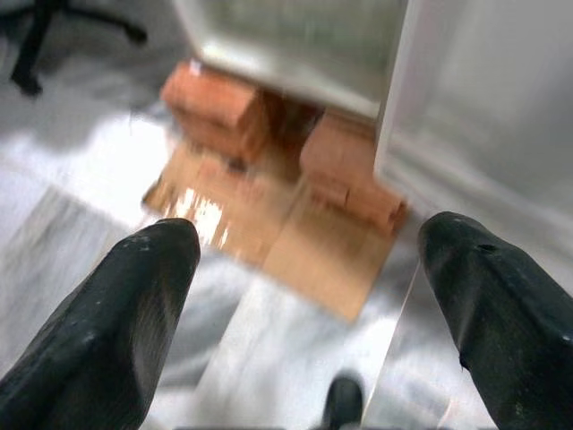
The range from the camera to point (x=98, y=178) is 94.0 centimeters.
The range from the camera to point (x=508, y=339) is 6.6 centimeters.
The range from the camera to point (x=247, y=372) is 71.6 centimeters.
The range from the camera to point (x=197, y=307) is 77.5 centimeters.
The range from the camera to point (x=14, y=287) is 88.4 centimeters.
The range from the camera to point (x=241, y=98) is 73.8 centimeters.
